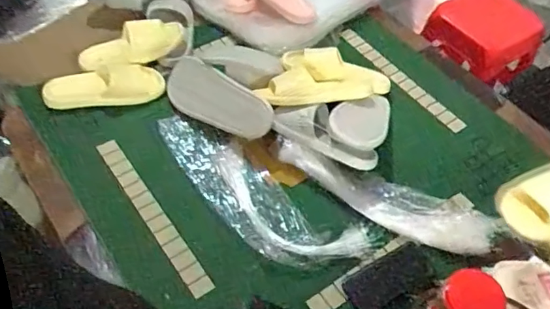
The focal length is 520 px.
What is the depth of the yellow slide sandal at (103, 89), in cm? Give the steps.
Edge pixels: (41, 91), (165, 82)
Actual size: about 26.5 cm
Size in pixels = sqrt((165 - 41)^2 + (91 - 82)^2) = 124 px
Depth = focal length * actual size / size in pixels = 520 * 26.5 / 124 = 111.1 cm
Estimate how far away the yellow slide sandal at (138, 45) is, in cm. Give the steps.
Edge pixels: (81, 52), (183, 39)
Actual size: about 22.5 cm
Size in pixels = sqrt((183 - 81)^2 + (52 - 39)^2) = 103 px
Depth = focal length * actual size / size in pixels = 520 * 22.5 / 103 = 113.6 cm
